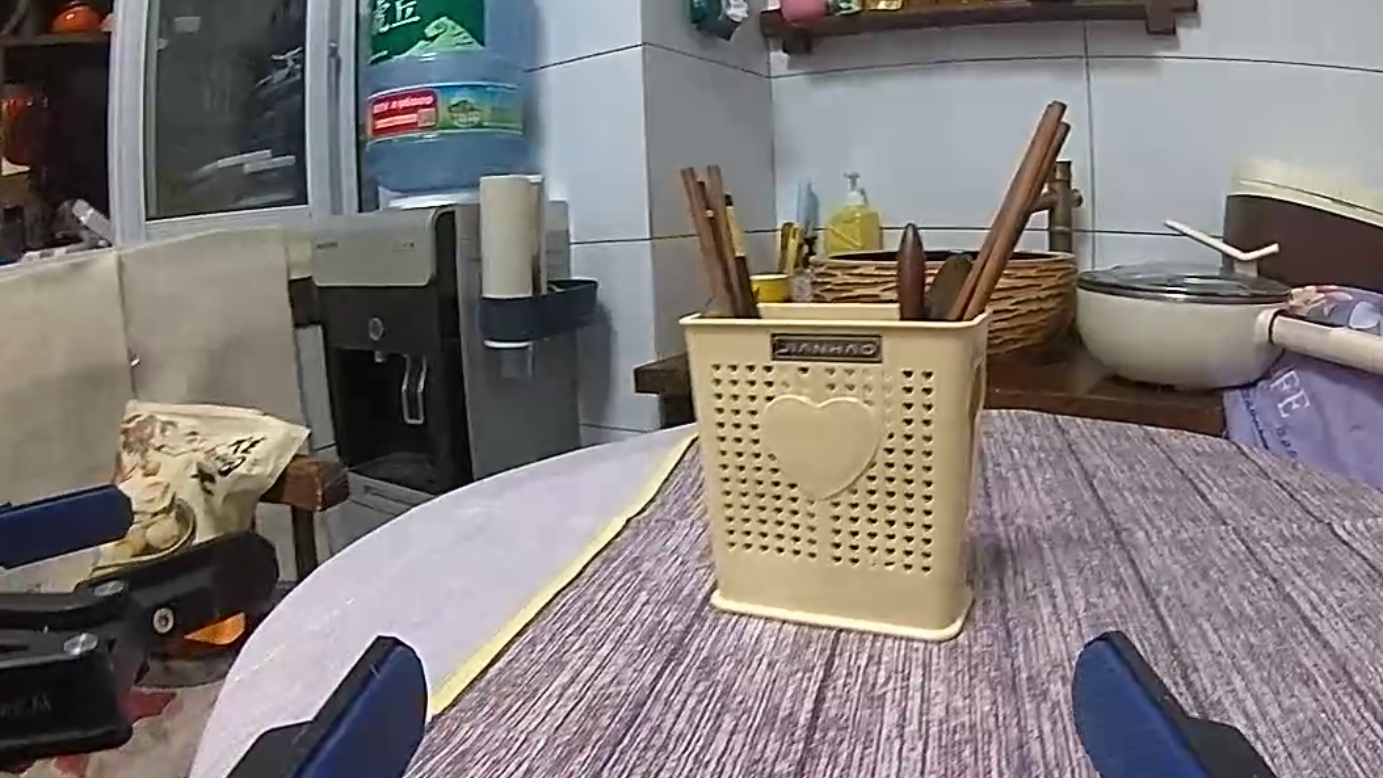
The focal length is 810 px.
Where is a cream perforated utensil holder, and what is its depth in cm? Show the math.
Position in the image: (837, 420)
Edge pixels: (702, 458), (972, 476)
Size in the image = √((972 − 702)² + (476 − 458)²) = 271 px
Real size ≈ 13.3 cm
Distance = focal length × real size / size in the image = 810 × 13.3 / 271 = 39.8 cm
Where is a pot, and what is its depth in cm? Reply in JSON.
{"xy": [1173, 326], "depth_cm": 81.3}
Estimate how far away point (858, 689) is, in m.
0.340
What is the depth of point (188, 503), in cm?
56.6
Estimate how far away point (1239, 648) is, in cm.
32.7
